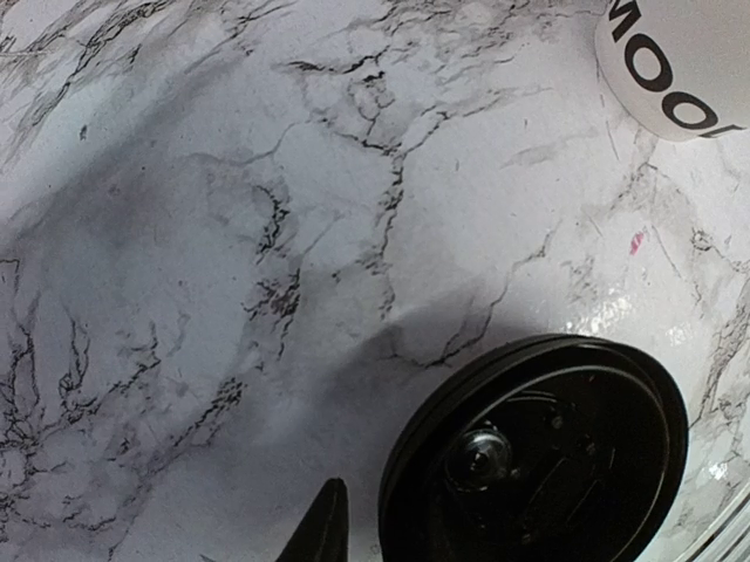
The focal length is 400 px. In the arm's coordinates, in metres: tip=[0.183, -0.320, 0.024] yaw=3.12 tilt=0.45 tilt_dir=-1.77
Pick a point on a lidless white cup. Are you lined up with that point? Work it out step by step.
Lidless white cup: pixel (673, 55)
Going straight down, the gripper lands at: (385, 494)
Offset right in the image: about 0.083 m
Offset up in the image: about 0.118 m
Image right, in the arm's axes = (cos(yaw), sin(yaw)) = (cos(3.12), sin(3.12)) = (-1.000, 0.022)
Image up, in the arm's axes = (-sin(yaw), cos(yaw)) = (-0.022, -1.000)
Move = offset right * image right + offset up * image up = 0.083 * (-1.000, 0.022) + 0.118 * (-0.022, -1.000) = (-0.086, -0.116) m
New position = tip + move = (0.183, -0.320) + (-0.086, -0.116) = (0.097, -0.436) m
Distance to move = sqrt((-0.086)^2 + (-0.116)^2) = 0.144 m
Lined up (within 0.02 m)? 0.144 >= 0.02, so no
